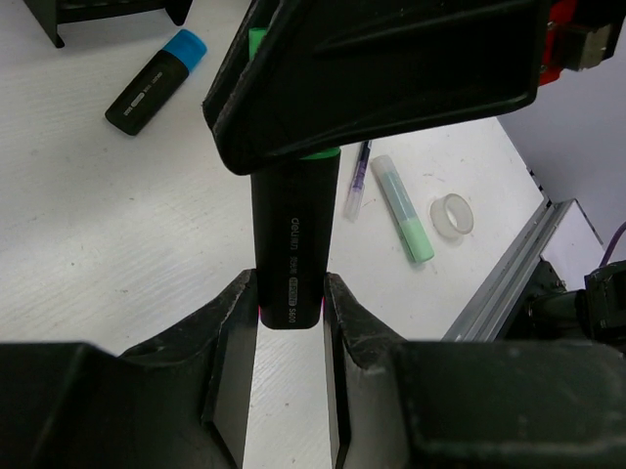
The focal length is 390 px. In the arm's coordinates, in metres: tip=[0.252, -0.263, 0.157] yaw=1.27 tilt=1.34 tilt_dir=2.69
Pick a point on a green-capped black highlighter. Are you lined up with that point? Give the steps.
Green-capped black highlighter: at (294, 192)
Going straight down, the gripper lands at: (291, 281)
Offset right in the picture ~ -0.018 m
Offset up in the picture ~ 0.017 m
Picture right, in the arm's axes = (cos(yaw), sin(yaw)) = (cos(1.27), sin(1.27)) = (0.296, 0.955)
Picture up, in the arm's axes = (-sin(yaw), cos(yaw)) = (-0.955, 0.296)
Move = offset right * picture right + offset up * picture up = -0.018 * (0.296, 0.955) + 0.017 * (-0.955, 0.296) = (-0.022, -0.012) m
Target = tip + move = (0.252, -0.263) + (-0.022, -0.012) = (0.230, -0.275) m
Distance to move = sqrt((-0.022)**2 + (-0.012)**2) = 0.025 m
Lined up (within 0.02 m)? 0.025 >= 0.02, so no
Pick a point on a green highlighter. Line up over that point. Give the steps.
Green highlighter: at (418, 246)
Going straight down, the gripper lands at: (291, 281)
Offset right in the picture ~ 0.214 m
Offset up in the picture ~ 0.103 m
Picture right, in the arm's axes = (cos(yaw), sin(yaw)) = (cos(1.27), sin(1.27)) = (0.296, 0.955)
Picture up, in the arm's axes = (-sin(yaw), cos(yaw)) = (-0.955, 0.296)
Move = offset right * picture right + offset up * picture up = 0.214 * (0.296, 0.955) + 0.103 * (-0.955, 0.296) = (-0.035, 0.235) m
Target = tip + move = (0.252, -0.263) + (-0.035, 0.235) = (0.217, -0.028) m
Distance to move = sqrt((-0.035)**2 + 0.235**2) = 0.238 m
Lined up before the move (within 0.02 m)? 0.238 >= 0.02, so no
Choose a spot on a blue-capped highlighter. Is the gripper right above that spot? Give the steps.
Blue-capped highlighter: at (161, 77)
Going straight down, the gripper lands at: (291, 281)
Offset right in the picture ~ -0.050 m
Offset up in the picture ~ 0.180 m
Picture right, in the arm's axes = (cos(yaw), sin(yaw)) = (cos(1.27), sin(1.27)) = (0.296, 0.955)
Picture up, in the arm's axes = (-sin(yaw), cos(yaw)) = (-0.955, 0.296)
Move = offset right * picture right + offset up * picture up = -0.050 * (0.296, 0.955) + 0.180 * (-0.955, 0.296) = (-0.187, 0.006) m
Target = tip + move = (0.252, -0.263) + (-0.187, 0.006) = (0.065, -0.257) m
Distance to move = sqrt((-0.187)**2 + 0.006**2) = 0.187 m
Lined up (within 0.02 m)? 0.187 >= 0.02, so no
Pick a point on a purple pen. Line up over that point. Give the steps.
Purple pen: at (357, 188)
Going straight down, the gripper lands at: (291, 281)
Offset right in the picture ~ 0.144 m
Offset up in the picture ~ 0.151 m
Picture right, in the arm's axes = (cos(yaw), sin(yaw)) = (cos(1.27), sin(1.27)) = (0.296, 0.955)
Picture up, in the arm's axes = (-sin(yaw), cos(yaw)) = (-0.955, 0.296)
Move = offset right * picture right + offset up * picture up = 0.144 * (0.296, 0.955) + 0.151 * (-0.955, 0.296) = (-0.102, 0.182) m
Target = tip + move = (0.252, -0.263) + (-0.102, 0.182) = (0.150, -0.081) m
Distance to move = sqrt((-0.102)**2 + 0.182**2) = 0.209 m
Lined up before the move (within 0.02 m)? 0.209 >= 0.02, so no
